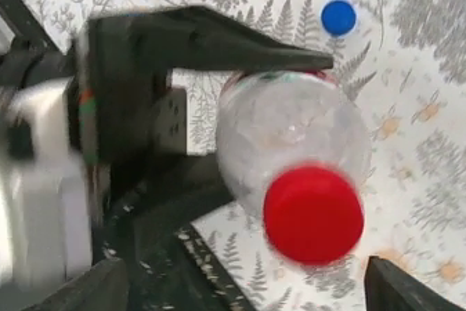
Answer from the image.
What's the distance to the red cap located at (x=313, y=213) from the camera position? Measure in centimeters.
16.6cm.
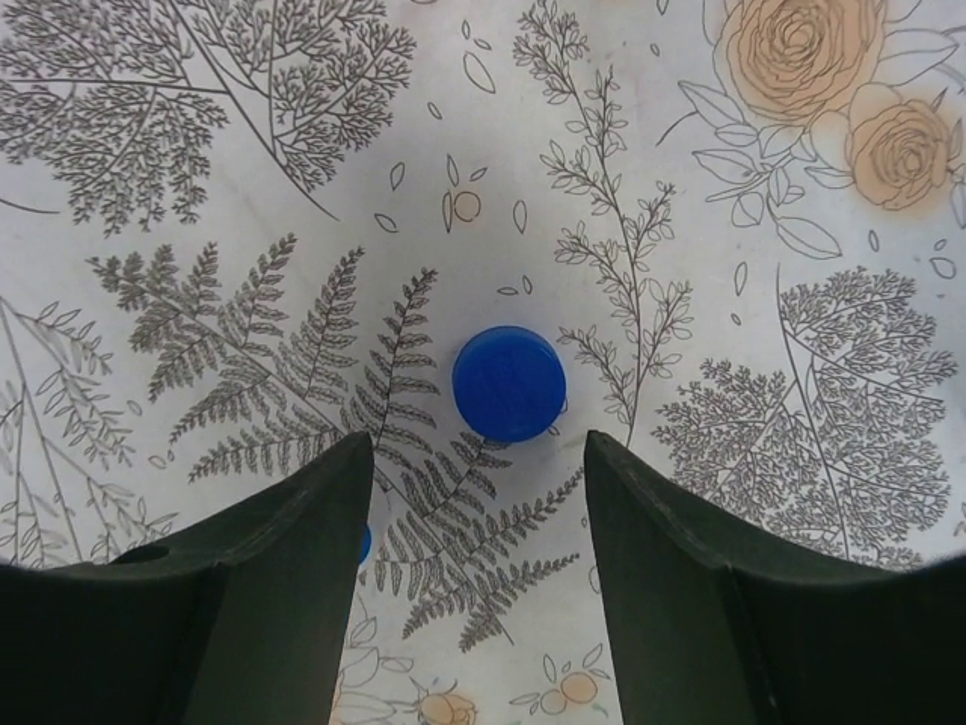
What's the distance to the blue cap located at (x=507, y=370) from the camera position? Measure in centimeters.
15.4cm.
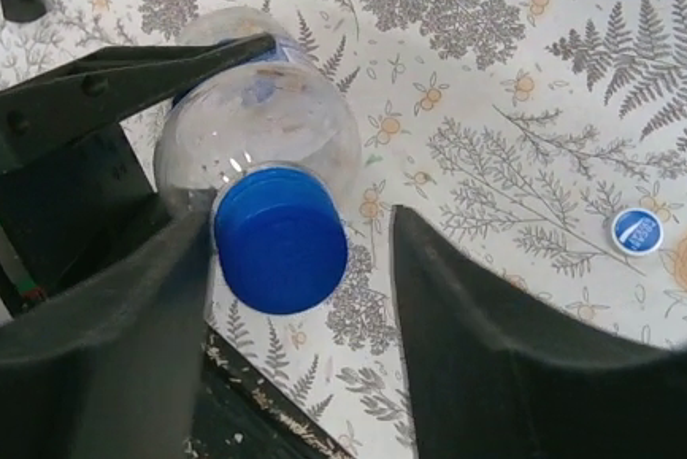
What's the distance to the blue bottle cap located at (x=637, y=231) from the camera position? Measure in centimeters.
36.7cm.
